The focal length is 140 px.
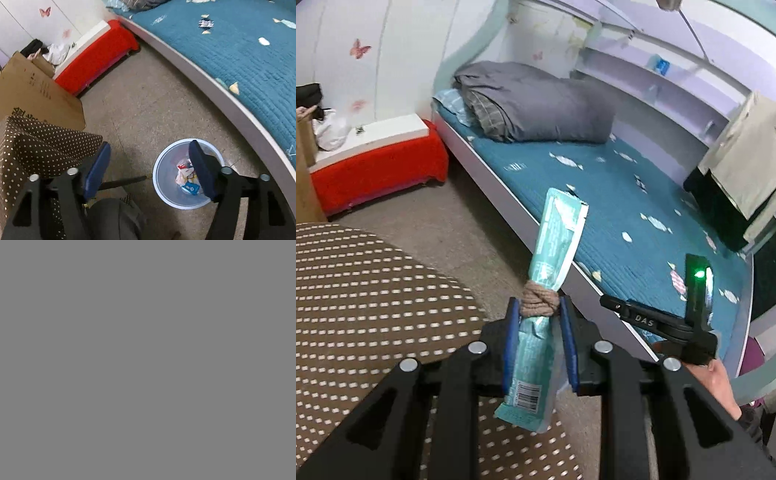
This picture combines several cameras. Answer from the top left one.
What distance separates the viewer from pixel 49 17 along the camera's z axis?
0.830 m

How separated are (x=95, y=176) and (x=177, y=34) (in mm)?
570

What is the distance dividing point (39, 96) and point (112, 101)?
0.585 metres

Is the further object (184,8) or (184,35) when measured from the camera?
(184,8)

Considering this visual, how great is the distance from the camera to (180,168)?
2.113 ft

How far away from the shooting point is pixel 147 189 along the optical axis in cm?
73.0

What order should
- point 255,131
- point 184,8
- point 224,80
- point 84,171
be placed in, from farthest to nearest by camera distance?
point 184,8, point 224,80, point 255,131, point 84,171

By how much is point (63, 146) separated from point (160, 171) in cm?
35.2

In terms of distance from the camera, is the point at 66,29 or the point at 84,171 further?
the point at 66,29

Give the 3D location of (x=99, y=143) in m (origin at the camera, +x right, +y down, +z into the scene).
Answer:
(-0.172, 0.087, 0.487)

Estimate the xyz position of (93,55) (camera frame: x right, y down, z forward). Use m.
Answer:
(-0.473, -0.537, 1.057)

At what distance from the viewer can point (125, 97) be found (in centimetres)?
107.1

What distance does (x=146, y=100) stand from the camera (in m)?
0.973

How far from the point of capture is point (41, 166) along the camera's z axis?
21.0cm

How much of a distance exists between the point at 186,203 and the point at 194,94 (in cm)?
62.2

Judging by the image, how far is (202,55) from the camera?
0.391 metres

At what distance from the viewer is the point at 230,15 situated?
0.408 metres

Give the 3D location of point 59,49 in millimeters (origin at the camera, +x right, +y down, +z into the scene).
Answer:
(-827, -628, 1008)

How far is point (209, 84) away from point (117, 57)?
1015 millimetres

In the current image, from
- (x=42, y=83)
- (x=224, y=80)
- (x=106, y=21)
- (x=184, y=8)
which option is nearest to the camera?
(x=224, y=80)

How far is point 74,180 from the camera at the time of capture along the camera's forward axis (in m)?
0.071

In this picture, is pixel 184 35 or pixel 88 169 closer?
pixel 88 169

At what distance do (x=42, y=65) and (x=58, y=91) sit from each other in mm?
295
